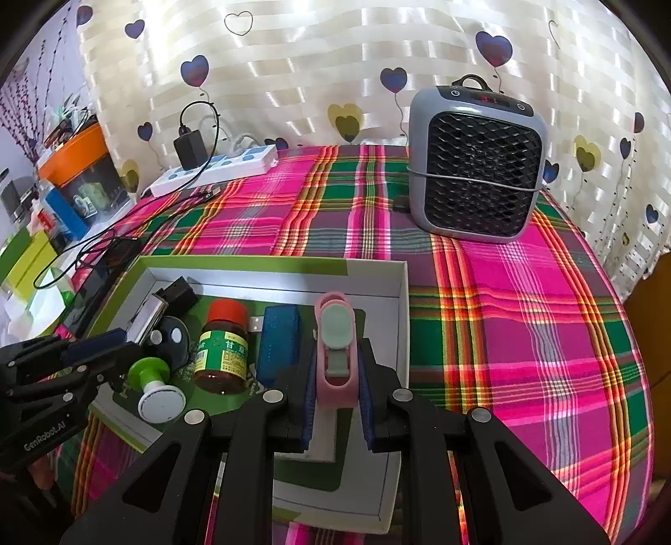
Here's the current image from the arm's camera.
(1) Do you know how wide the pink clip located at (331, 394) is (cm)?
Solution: 1.7
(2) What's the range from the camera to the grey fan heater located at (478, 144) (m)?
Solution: 0.145
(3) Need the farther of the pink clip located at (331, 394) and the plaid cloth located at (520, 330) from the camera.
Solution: plaid cloth
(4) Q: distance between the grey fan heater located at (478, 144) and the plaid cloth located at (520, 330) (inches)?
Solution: 5.3
